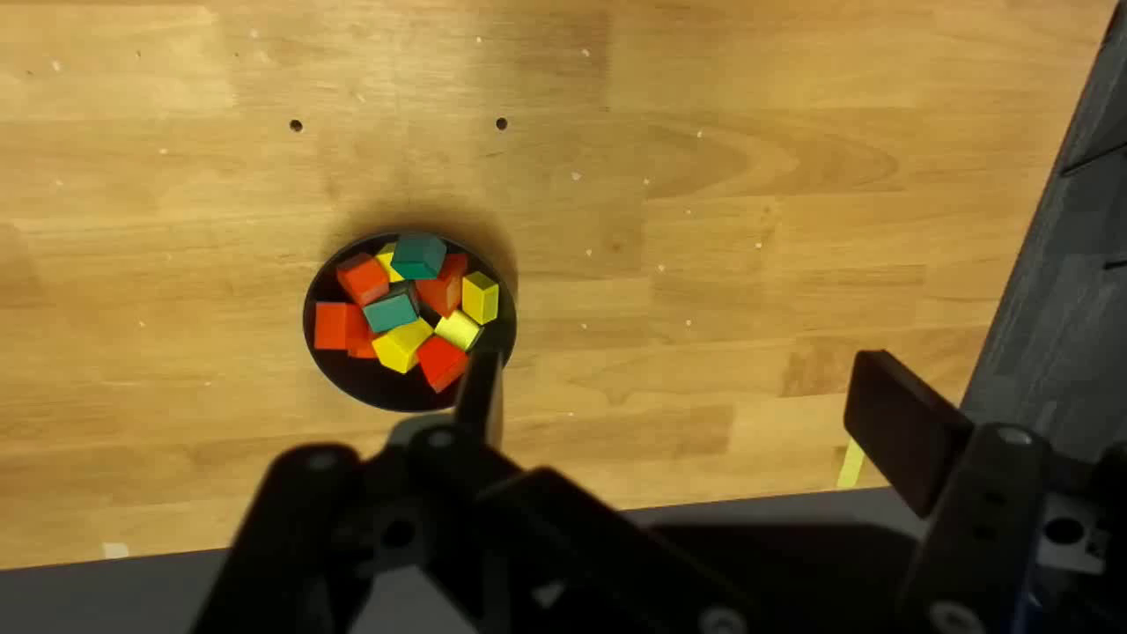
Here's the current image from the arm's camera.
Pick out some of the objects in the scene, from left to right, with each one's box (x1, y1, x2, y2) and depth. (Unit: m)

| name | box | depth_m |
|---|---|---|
| black bowl | [303, 232, 517, 412] | 0.573 |
| red block | [313, 302, 350, 350] | 0.545 |
| red block | [336, 254, 389, 306] | 0.531 |
| red block | [345, 304, 376, 358] | 0.564 |
| green block | [363, 284, 418, 332] | 0.547 |
| yellow block | [372, 319, 433, 373] | 0.559 |
| green block | [391, 233, 446, 280] | 0.525 |
| red block | [416, 254, 468, 317] | 0.545 |
| red block | [416, 336, 468, 393] | 0.567 |
| yellow block | [434, 310, 482, 351] | 0.563 |
| yellow block | [462, 272, 499, 325] | 0.542 |
| yellow block | [836, 438, 866, 489] | 0.760 |

